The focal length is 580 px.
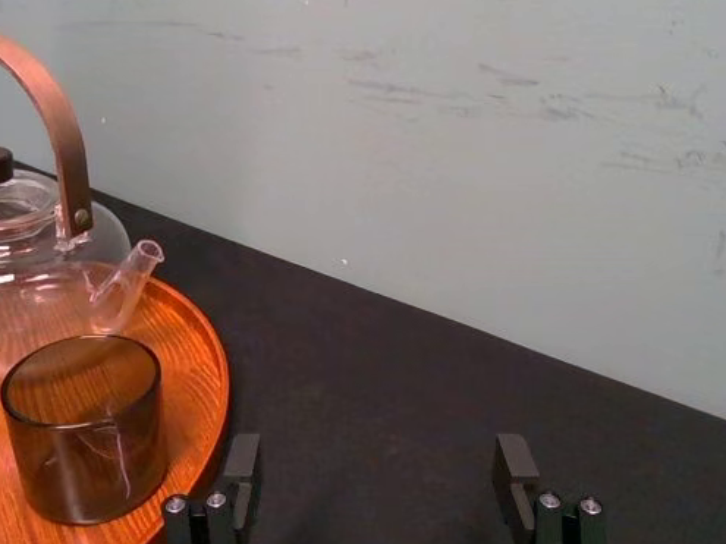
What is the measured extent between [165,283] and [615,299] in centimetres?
33.9

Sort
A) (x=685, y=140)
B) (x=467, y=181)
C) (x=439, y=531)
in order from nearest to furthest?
1. (x=439, y=531)
2. (x=685, y=140)
3. (x=467, y=181)

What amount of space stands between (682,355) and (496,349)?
0.403 ft

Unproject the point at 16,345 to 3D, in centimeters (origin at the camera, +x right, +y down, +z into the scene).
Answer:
(-19.1, 4.0, 31.4)

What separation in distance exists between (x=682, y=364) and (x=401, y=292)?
211 millimetres

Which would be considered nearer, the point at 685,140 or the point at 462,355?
the point at 685,140

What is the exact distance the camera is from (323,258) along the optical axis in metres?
0.507

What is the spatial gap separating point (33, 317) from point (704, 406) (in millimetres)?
427

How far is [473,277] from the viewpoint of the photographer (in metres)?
0.442

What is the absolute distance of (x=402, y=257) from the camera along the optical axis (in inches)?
18.37

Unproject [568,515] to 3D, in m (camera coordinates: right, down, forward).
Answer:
(0.053, 0.063, 0.149)

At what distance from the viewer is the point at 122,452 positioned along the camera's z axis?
0.248m

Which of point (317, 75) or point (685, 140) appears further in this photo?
point (317, 75)

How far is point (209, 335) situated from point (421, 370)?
0.143 m

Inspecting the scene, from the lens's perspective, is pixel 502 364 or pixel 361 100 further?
pixel 361 100

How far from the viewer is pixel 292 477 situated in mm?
296

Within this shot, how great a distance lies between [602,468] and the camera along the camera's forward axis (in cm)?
32.4

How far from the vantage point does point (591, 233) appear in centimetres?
38.8

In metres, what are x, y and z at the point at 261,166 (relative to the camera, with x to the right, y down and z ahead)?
(-0.088, -0.092, 0.506)

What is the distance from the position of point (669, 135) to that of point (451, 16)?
0.515ft

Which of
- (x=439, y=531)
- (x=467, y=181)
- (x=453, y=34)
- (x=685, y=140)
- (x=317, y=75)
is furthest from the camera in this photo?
(x=317, y=75)

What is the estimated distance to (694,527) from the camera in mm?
292

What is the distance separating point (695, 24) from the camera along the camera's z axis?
320 mm
